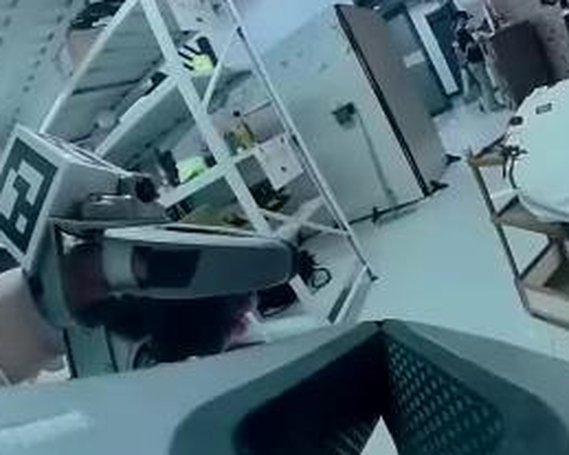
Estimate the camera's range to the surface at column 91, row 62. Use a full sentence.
The distance between the lens and the surface at column 91, row 62 is 159.8 centimetres.
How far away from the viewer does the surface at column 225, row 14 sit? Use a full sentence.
The surface at column 225, row 14 appears at a camera distance of 166.8 centimetres.
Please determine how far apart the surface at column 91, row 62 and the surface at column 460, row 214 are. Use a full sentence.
The real-world distance between the surface at column 91, row 62 and the surface at column 460, row 214 is approximately 244.8 centimetres.
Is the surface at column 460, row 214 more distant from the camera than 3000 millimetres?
No.
